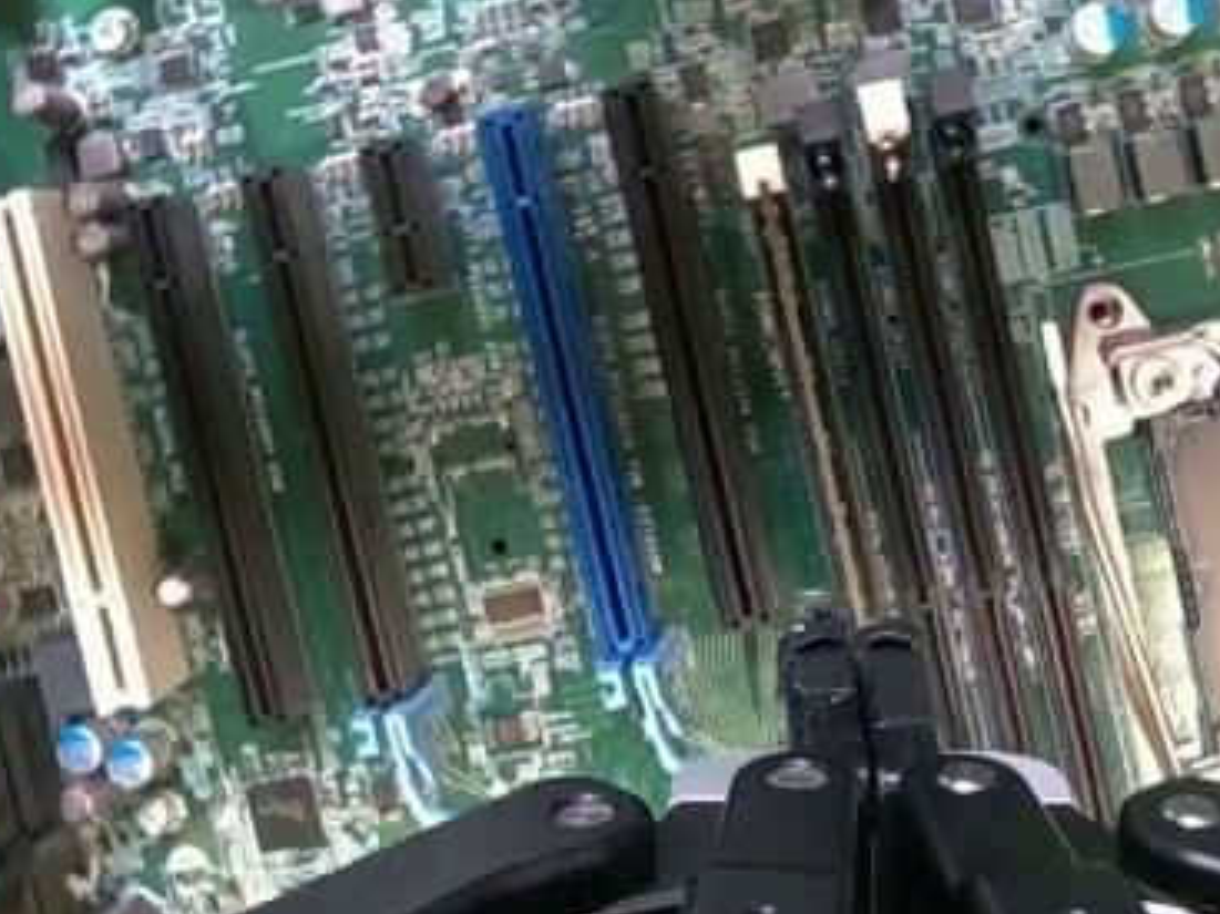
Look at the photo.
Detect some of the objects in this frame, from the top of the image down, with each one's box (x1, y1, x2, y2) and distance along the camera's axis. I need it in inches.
- black expansion slot: [602, 80, 778, 628]; 8.4 in
- blue expansion slot: [475, 106, 658, 668]; 8.4 in
- black expansion slot: [934, 113, 1110, 814]; 8.4 in
- black memory slot: [871, 140, 1047, 754]; 8.5 in
- black expansion slot: [359, 140, 459, 299]; 8.3 in
- black memory slot: [801, 140, 961, 728]; 8.5 in
- black memory slot: [239, 170, 429, 701]; 8.3 in
- black memory slot: [751, 193, 894, 618]; 8.6 in
- black expansion slot: [130, 196, 316, 725]; 8.5 in

